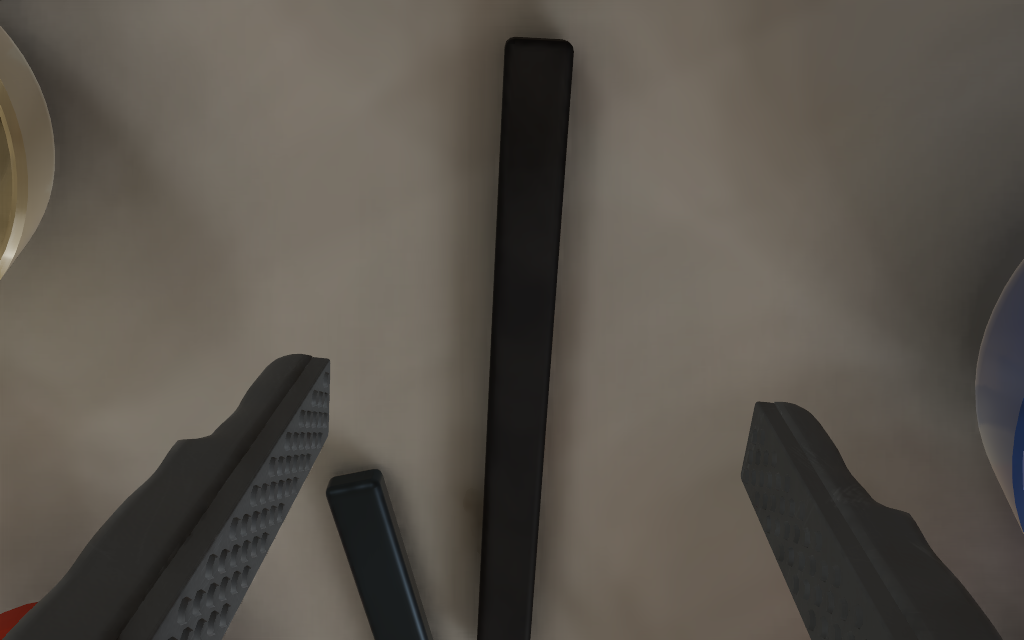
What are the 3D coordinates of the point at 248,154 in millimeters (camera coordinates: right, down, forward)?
(-58, -36, 188)

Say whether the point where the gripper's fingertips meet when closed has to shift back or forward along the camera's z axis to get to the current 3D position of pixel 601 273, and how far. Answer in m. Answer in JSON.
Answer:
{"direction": "forward", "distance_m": 0.032}

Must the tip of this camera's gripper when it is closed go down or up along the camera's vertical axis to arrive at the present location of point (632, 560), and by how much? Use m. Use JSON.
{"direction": "down", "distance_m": 0.045}

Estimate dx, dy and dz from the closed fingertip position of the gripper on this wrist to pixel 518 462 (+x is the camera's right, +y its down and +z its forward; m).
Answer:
(-0.004, 0.015, 0.038)

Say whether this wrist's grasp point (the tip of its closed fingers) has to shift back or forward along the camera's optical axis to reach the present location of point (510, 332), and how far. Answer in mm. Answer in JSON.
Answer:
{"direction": "forward", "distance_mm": 26}

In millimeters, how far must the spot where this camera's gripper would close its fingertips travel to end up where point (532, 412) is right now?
34

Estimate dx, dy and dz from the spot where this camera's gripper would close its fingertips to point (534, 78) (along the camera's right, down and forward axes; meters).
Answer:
(-0.001, -0.068, 0.007)

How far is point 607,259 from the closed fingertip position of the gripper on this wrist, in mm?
48

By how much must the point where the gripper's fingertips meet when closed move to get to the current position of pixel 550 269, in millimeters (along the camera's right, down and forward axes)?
(3, -30, 21)

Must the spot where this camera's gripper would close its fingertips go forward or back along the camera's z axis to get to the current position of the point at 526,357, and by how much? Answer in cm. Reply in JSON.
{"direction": "forward", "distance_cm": 2.9}

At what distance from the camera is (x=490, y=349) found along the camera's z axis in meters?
0.20

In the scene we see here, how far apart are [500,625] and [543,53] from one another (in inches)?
5.58

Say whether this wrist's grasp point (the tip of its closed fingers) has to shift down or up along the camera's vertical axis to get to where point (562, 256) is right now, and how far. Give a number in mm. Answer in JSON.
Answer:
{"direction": "up", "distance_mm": 34}

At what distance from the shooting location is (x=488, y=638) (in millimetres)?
224

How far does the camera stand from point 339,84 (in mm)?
183

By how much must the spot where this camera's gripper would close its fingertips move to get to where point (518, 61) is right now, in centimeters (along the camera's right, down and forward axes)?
(-0.4, -7.1, 0.6)

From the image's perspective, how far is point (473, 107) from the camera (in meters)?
0.18

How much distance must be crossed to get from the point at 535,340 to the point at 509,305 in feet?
0.03

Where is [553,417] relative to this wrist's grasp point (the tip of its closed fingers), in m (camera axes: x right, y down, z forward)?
(0.005, 0.005, 0.045)
